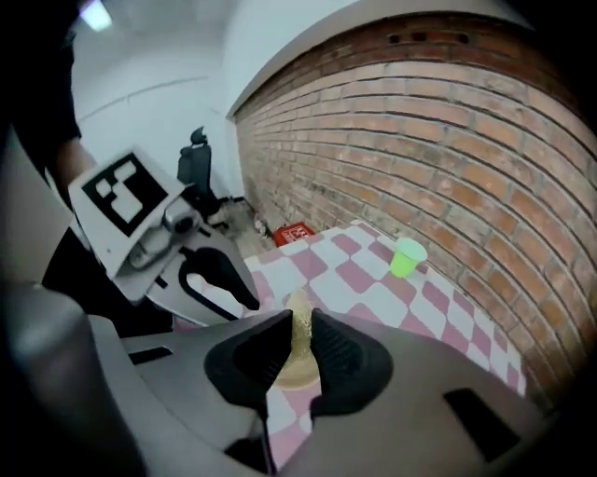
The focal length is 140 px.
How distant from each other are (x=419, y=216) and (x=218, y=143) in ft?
8.65

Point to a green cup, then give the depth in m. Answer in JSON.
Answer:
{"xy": [408, 257], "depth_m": 0.263}

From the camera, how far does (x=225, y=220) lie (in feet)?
6.62

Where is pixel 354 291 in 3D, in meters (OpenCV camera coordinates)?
(0.112, 0.108, 0.279)

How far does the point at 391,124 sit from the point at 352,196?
0.28 meters

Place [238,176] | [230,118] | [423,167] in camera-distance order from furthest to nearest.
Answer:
[238,176] > [230,118] > [423,167]

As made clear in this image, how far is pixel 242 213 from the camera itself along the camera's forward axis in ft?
7.12

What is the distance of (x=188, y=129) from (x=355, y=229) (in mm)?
2714

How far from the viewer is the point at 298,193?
0.85 meters

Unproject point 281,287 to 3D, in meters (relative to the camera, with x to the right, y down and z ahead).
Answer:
(-0.040, 0.097, 0.281)

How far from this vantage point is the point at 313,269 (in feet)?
1.06

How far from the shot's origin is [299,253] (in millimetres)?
363

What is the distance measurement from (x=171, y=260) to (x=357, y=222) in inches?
20.79

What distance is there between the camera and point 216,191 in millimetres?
2247

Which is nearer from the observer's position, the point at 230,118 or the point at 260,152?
the point at 260,152

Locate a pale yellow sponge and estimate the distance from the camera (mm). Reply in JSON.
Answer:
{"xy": [301, 320], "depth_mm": 107}

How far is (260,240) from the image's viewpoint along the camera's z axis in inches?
64.69

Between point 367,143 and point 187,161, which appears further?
point 187,161

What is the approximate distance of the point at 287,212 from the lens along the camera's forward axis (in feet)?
3.52
